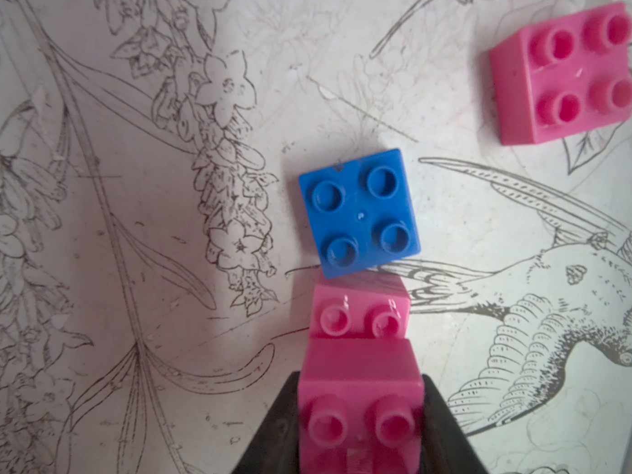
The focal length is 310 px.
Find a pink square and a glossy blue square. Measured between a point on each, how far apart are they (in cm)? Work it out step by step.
Pink square: at (362, 302), depth ≈ 9.1 cm
Glossy blue square: at (355, 194), depth ≈ 9.2 cm
Offset in the image plane ≈ 3.0 cm
Depth offset = 9.2 - 9.1 = 0.1 cm
Distance = √(offset in the image plane² + depth offset²) = √(3.0² + 0.1²) = 3.0 cm
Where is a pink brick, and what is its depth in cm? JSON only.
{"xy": [564, 84], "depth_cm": 9.0}
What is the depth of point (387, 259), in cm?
9.5
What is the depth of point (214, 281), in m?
0.113
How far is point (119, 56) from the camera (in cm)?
9.8
